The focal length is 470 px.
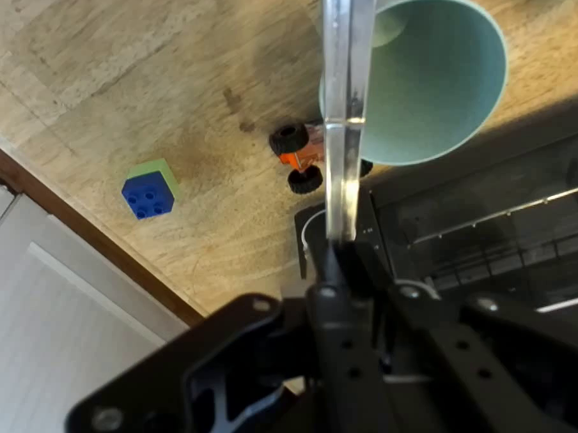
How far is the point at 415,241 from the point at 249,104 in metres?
0.172

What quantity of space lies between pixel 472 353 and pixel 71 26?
1.170ft

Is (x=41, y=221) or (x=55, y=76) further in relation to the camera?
(x=41, y=221)

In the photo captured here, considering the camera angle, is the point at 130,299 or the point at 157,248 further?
the point at 130,299

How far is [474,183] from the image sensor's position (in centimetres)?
36.8

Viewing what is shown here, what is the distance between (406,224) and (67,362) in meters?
1.650

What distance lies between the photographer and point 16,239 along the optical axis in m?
1.670

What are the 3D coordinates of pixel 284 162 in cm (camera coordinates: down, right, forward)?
(-4.6, -0.4, 39.6)

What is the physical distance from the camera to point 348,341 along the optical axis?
9.9cm

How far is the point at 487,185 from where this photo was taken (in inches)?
14.24

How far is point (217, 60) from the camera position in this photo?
359 millimetres

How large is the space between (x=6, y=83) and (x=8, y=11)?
6.3 cm

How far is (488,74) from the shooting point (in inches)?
9.50

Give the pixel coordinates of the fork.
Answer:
[347, 112]

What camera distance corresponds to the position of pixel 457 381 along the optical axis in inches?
3.49

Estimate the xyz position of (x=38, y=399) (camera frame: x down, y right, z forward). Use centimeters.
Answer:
(61.0, -83.3, 150.8)

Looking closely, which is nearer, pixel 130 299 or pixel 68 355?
pixel 68 355

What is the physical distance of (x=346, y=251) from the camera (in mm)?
166
